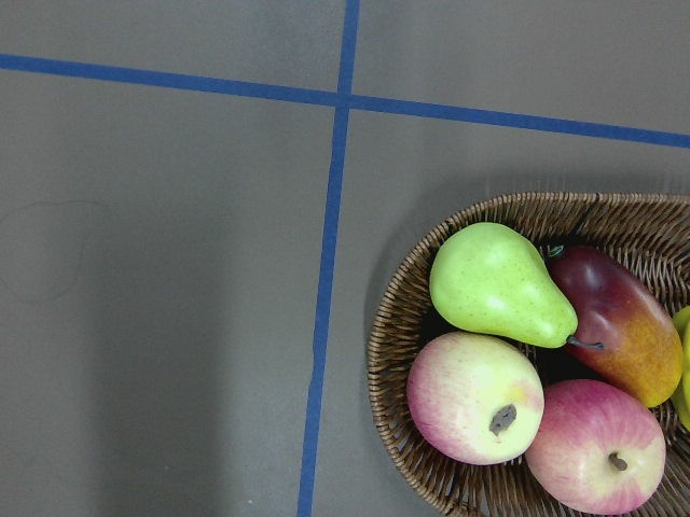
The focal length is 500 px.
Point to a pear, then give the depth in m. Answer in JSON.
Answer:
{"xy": [498, 283], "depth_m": 0.299}

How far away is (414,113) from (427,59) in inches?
1.58

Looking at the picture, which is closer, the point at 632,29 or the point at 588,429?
the point at 588,429

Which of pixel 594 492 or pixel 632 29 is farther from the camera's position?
pixel 632 29

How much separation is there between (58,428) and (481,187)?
345mm

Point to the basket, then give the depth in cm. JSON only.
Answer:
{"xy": [398, 323], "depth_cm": 34.0}

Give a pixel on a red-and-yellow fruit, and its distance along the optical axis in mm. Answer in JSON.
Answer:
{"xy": [619, 323], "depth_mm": 308}

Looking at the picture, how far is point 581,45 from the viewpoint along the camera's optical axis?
372 mm

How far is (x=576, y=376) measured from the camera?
0.352 m

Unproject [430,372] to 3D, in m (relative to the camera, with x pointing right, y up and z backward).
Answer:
(0.053, -0.072, -0.309)

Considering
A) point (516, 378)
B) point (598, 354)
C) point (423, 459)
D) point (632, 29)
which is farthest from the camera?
point (632, 29)

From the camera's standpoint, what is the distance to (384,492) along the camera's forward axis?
36.7cm

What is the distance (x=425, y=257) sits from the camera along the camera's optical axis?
32.9 centimetres

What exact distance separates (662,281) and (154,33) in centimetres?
40.5

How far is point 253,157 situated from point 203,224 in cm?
5.9

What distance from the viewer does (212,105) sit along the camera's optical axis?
0.348 metres

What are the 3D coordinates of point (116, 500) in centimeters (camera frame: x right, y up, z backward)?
(-16.1, -17.2, -34.8)

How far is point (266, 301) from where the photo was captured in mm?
355

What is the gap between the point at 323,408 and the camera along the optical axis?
1.185ft

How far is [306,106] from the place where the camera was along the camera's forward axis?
35.4 centimetres
